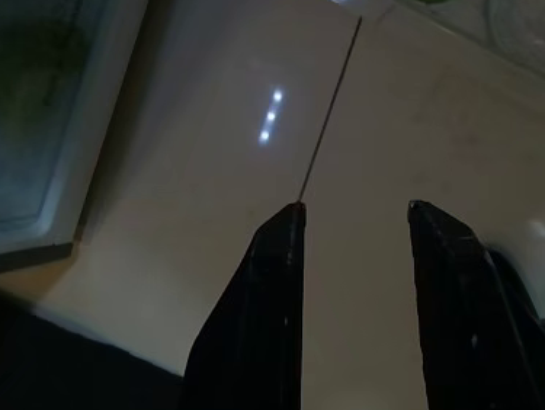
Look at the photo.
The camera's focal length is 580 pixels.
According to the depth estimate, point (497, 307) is 2.9 inches from the camera.
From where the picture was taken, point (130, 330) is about 29.9 inches away.
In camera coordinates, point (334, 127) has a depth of 26.6 inches.
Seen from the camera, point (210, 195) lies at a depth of 28.4 inches.
